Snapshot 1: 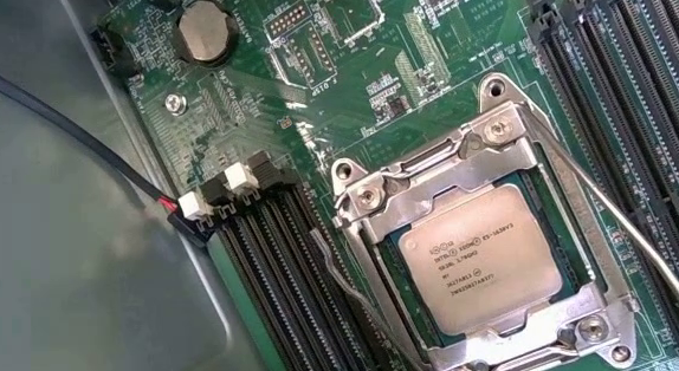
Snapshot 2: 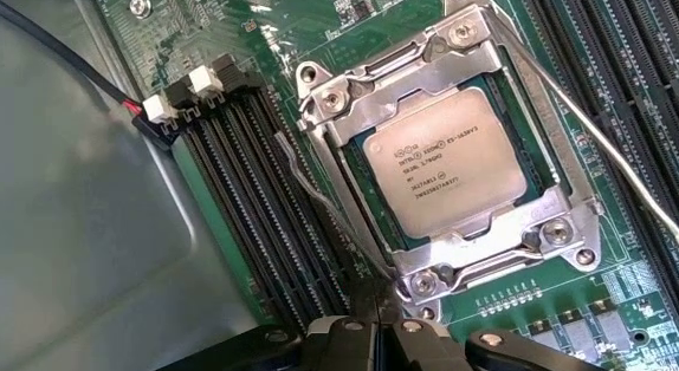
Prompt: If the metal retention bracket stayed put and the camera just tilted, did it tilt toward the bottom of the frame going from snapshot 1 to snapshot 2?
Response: Yes

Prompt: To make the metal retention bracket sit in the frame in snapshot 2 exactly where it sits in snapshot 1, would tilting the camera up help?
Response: Yes

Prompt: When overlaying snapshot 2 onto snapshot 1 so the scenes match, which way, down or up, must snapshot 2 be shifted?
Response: Down

